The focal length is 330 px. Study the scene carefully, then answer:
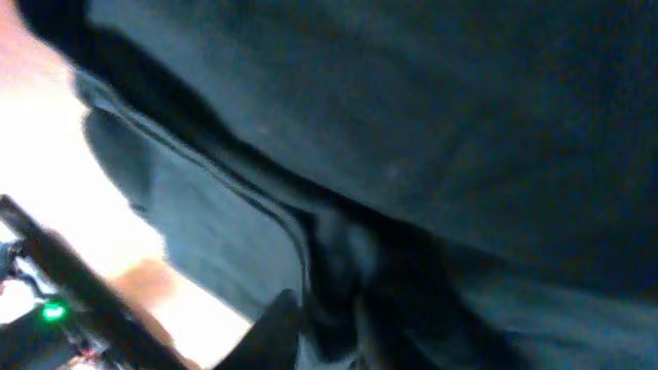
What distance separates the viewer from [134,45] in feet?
0.40

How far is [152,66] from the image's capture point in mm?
120

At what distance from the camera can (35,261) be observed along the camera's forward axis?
1.076ft

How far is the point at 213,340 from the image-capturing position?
0.22 m

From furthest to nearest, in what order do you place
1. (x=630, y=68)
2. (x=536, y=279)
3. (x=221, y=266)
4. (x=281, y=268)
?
(x=221, y=266) → (x=281, y=268) → (x=536, y=279) → (x=630, y=68)

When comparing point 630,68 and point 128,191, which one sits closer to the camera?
point 630,68

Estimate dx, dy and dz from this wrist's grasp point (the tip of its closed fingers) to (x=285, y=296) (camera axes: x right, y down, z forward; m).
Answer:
(-0.010, -0.006, -0.010)

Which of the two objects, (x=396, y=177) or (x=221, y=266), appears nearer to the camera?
(x=396, y=177)

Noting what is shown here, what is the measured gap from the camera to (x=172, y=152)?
13.3 centimetres

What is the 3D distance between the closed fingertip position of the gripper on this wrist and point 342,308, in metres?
0.005

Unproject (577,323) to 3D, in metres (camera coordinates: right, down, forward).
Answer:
(0.061, 0.034, 0.081)

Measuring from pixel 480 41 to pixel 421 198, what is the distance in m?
0.04

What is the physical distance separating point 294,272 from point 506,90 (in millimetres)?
84

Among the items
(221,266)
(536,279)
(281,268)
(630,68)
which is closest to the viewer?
(630,68)

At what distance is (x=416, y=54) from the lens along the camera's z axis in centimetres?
7.2

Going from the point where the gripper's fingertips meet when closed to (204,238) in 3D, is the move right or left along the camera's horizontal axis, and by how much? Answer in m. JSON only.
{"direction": "left", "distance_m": 0.057}

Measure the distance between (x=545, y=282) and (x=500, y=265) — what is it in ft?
0.03

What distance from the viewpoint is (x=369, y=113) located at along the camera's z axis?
0.268 feet

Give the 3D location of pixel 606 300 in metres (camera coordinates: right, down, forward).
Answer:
(0.063, 0.026, 0.074)

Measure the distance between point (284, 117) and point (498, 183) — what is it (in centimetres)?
5.8

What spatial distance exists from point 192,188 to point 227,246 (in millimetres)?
29

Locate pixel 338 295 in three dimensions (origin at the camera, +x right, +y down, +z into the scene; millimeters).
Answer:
(4, 32, 97)

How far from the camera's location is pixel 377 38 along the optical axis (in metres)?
0.07

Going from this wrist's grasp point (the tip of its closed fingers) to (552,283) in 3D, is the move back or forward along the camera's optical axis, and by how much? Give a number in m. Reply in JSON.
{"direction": "back", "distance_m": 0.017}

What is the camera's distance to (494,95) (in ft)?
0.22

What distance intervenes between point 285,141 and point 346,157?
0.068ft

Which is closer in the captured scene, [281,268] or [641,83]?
[641,83]
